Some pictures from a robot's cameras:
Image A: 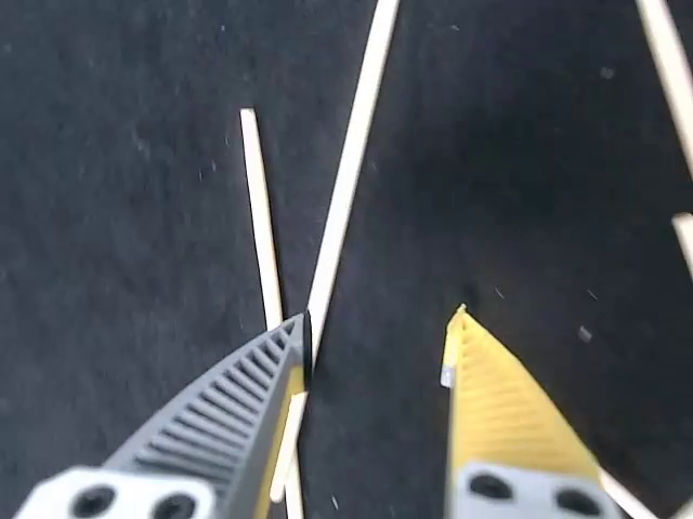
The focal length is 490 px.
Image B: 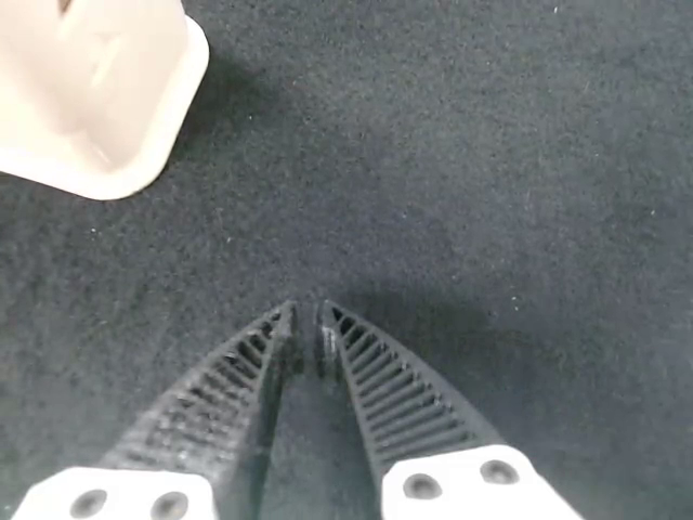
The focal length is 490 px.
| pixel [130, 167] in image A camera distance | 0.167 meters |
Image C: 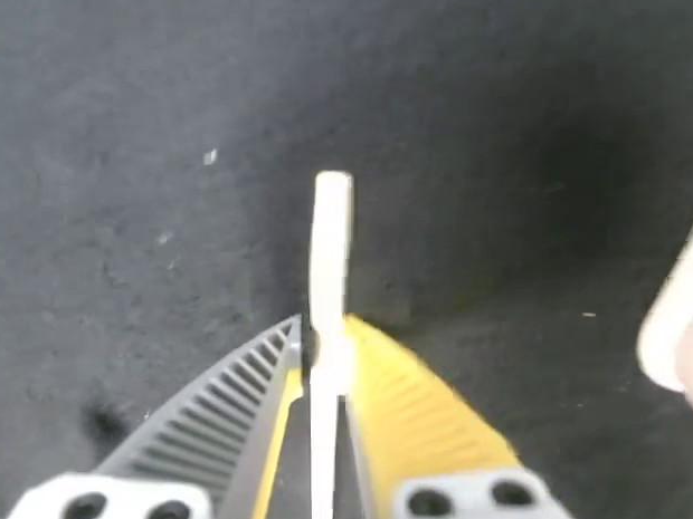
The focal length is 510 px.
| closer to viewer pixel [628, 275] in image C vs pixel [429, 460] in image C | pixel [429, 460] in image C |
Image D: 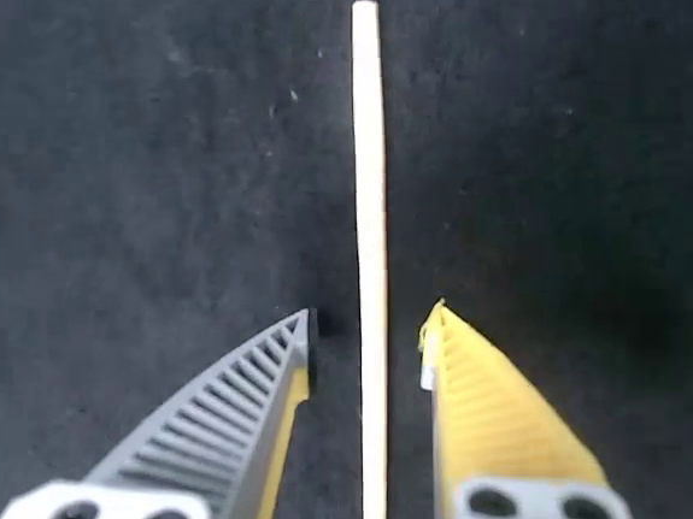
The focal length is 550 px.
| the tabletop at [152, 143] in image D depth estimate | 0.117 meters |
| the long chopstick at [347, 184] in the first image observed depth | 0.161 meters |
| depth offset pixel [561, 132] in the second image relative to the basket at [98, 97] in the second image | 0.041 meters |
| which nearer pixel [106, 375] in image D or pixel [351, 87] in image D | pixel [351, 87] in image D |
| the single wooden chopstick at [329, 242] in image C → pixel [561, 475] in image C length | 0.101 meters |
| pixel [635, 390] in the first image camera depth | 0.169 meters |
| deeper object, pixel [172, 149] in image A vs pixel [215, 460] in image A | pixel [172, 149] in image A |
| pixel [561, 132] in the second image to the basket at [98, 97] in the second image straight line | 0.136 meters |
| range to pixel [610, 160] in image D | 0.110 meters |
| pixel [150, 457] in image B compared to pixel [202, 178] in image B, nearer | pixel [150, 457] in image B |
